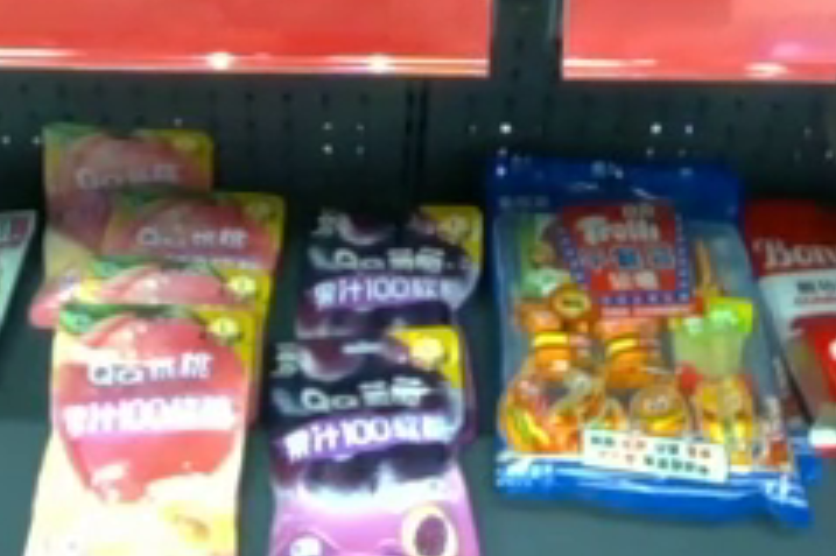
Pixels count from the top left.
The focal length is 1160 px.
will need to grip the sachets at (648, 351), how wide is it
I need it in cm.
I'd say 15.1cm.
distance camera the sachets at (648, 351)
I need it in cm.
64.3cm from the camera.
